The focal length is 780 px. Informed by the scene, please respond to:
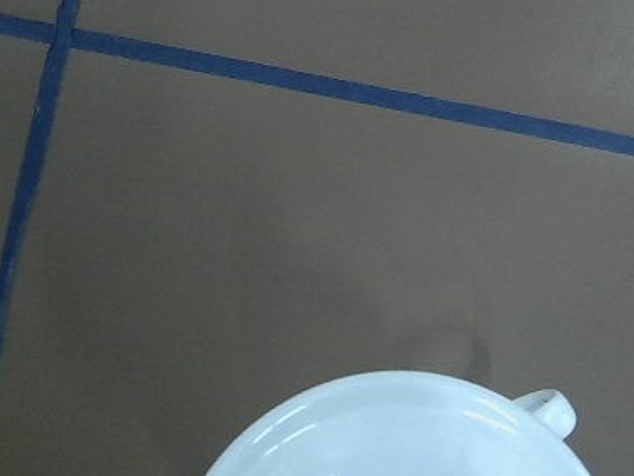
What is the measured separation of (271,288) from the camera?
387 millimetres

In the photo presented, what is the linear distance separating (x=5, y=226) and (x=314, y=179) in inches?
5.99

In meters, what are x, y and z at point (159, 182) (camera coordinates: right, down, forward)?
(-0.078, -0.027, 0.393)

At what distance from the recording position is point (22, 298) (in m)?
0.382

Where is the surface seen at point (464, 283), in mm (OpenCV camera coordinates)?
(75, 23, 389)

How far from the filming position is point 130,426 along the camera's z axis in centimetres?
37.7

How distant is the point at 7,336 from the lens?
0.380 metres

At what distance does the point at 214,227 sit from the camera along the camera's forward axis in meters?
0.391

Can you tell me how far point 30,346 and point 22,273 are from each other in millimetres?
36

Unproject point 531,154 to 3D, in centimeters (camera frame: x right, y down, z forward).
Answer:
(11.1, -4.3, 39.8)

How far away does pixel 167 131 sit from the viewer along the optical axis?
39.5 centimetres

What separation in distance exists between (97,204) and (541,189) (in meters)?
0.224

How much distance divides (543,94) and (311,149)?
0.125 metres

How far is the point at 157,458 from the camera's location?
0.373 m

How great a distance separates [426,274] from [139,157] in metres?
0.155

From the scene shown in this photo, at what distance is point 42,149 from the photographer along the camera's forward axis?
390 millimetres

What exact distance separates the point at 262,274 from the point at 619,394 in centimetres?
18.9

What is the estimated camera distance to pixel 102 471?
14.69 inches
